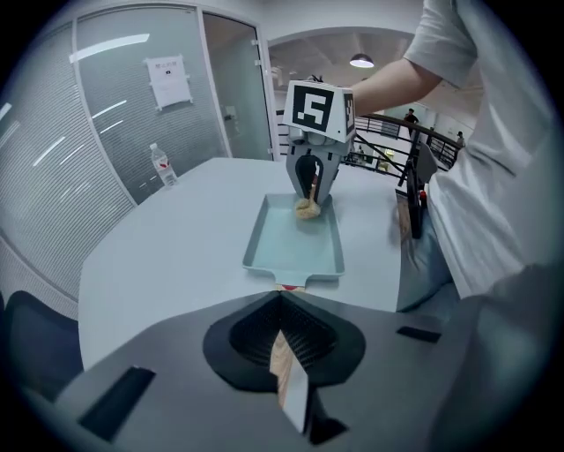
1. Farther one, the surface at 273,171 or the surface at 276,109?
The surface at 276,109.
2. what is distance between the surface at 276,109 and the surface at 266,116
23.0 centimetres.
3. Estimate, in the real 3D scene, the distance from the surface at 241,125 to the surface at 249,222.
201.8 centimetres.
4. How much farther from the viewer is the surface at 173,178 than the surface at 249,222?
19.3 centimetres.
5. What distance separates the surface at 314,132 from the camera?
16.8 centimetres.
6. distance camera the surface at 266,116
154.5 centimetres.
